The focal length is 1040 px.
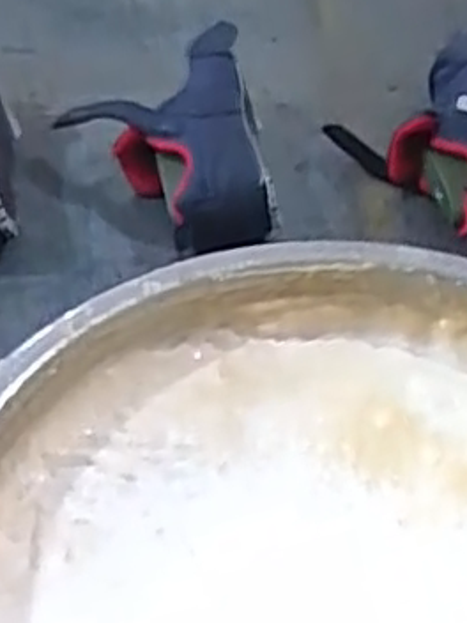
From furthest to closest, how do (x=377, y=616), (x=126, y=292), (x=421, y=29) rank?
(x=421, y=29) → (x=126, y=292) → (x=377, y=616)

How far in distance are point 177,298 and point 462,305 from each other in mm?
135

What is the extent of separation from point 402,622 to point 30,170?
49.2 centimetres

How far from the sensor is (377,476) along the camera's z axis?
0.45 m

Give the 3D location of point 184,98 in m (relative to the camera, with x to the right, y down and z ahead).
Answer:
(-0.032, -0.145, 0.738)

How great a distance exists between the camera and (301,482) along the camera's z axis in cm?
44.5

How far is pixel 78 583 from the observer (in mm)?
409

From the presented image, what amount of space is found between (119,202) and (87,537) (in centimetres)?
37.5

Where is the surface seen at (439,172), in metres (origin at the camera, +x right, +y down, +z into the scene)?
(0.145, -0.096, 0.732)

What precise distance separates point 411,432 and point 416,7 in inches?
20.78

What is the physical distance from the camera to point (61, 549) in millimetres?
418

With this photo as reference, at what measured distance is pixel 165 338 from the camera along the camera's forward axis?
48.8cm

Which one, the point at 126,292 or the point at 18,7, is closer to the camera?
the point at 126,292

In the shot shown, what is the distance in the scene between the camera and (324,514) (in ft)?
1.43

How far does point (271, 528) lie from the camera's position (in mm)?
428

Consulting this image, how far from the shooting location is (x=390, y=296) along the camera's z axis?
1.649 ft

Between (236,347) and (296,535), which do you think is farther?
(236,347)

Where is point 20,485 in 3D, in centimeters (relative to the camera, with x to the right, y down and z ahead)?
(-8.8, 7.3, 43.5)

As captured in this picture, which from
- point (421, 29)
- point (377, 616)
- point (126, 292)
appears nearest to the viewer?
point (377, 616)

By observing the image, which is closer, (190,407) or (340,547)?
(340,547)

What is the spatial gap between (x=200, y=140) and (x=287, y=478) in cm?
32.3

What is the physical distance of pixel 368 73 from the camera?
2.867 feet

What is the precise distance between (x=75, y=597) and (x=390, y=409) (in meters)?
0.17
